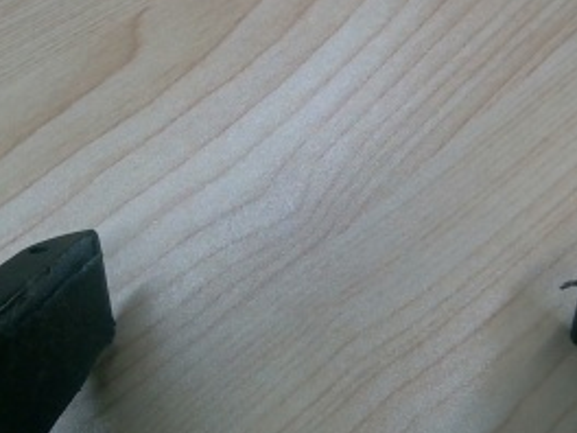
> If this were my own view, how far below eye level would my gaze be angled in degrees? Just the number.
61
